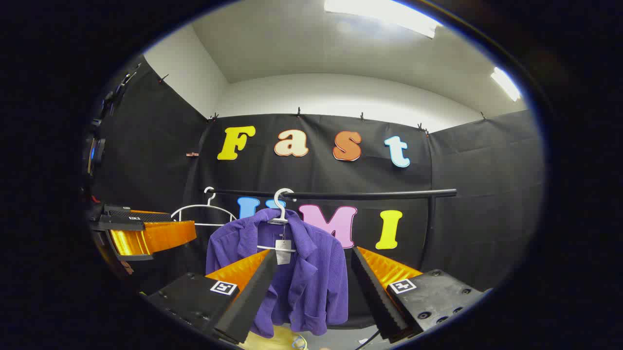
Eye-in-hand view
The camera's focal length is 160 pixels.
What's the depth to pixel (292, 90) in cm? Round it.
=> 164 cm.
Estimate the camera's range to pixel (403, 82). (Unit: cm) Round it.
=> 152 cm.
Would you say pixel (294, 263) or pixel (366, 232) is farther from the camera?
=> Pixel (366, 232).
